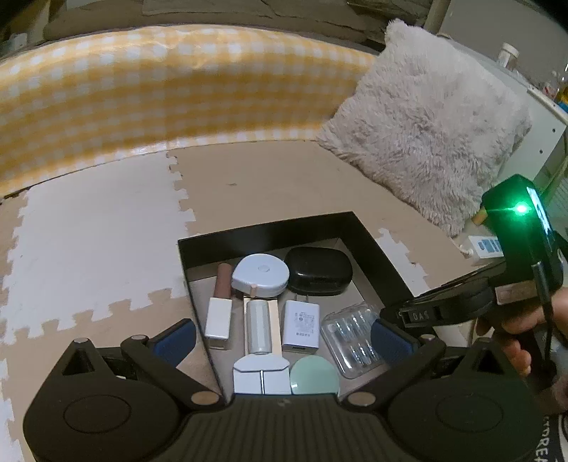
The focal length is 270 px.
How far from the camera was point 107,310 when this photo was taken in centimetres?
23.2

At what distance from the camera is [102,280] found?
0.250m

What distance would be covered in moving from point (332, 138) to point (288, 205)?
0.240 metres

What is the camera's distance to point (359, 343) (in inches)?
10.03

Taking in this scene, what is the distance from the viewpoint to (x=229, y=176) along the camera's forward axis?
407 mm

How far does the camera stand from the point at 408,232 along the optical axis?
0.421 m

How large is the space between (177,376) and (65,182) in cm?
45.4

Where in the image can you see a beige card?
(276, 327)

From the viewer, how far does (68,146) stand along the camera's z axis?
0.307m

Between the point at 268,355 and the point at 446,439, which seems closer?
the point at 446,439

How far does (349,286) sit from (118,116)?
0.430m

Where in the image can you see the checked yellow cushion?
(142, 78)

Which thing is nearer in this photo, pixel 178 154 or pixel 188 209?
pixel 188 209

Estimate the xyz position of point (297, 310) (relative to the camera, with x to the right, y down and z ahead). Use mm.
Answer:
(14, 51, 255)

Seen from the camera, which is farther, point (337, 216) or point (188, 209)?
point (188, 209)

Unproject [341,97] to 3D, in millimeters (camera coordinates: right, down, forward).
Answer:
(125, -343, 479)

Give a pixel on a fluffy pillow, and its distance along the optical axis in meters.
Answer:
(426, 135), 0.386 meters

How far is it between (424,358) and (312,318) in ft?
0.588

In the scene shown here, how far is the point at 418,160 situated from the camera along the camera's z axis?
409mm

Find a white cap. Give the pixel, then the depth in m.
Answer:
[220, 306], 0.233 m

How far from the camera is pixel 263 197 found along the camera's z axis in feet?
1.283
